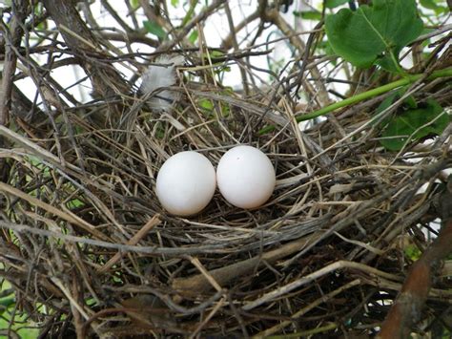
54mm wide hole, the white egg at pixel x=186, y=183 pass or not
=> yes
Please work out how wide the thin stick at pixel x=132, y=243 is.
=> Around 3mm across.
